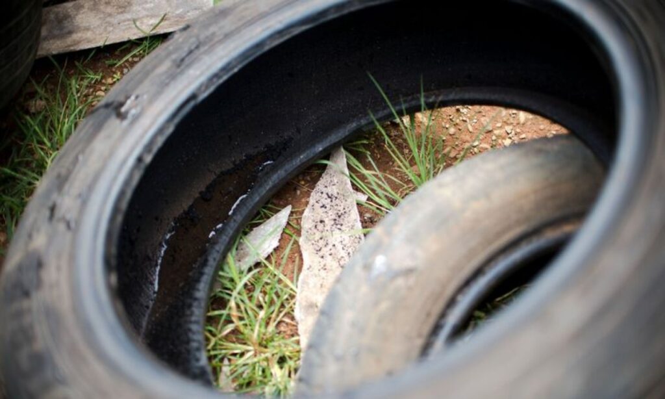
The tire at (441, 257) lies at a distance from the spot at pixel (288, 255) of about 0.33 m.
The nearer to the camera, of the tire at (441, 257) and the spot at pixel (401, 180), is the tire at (441, 257).
The spot at pixel (288, 255) is at a depth of 1.54 m.
The real-world distance between the spot at pixel (401, 180) and the spot at pixel (52, 30) is approximately 0.61 m.
The depth at the spot at pixel (165, 212) is 1.42 m.
From the viewpoint of this photo, the spot at pixel (52, 30) is 1.79 m away.
